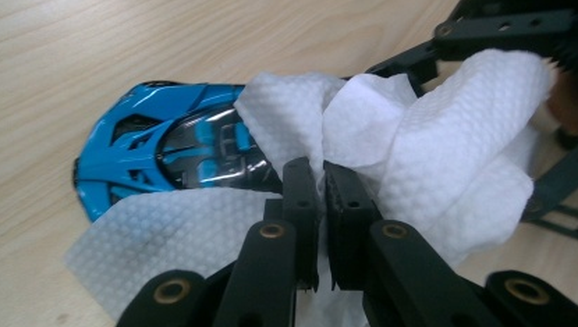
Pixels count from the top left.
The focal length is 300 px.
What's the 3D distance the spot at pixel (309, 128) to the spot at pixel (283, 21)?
About 11.9 centimeters
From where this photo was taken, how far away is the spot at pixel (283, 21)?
About 18.7 centimeters
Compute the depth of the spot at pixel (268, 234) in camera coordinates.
About 6.9 centimeters
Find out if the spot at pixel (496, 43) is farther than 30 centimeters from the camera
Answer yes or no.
No
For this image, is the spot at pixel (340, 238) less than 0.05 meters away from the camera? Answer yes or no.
No
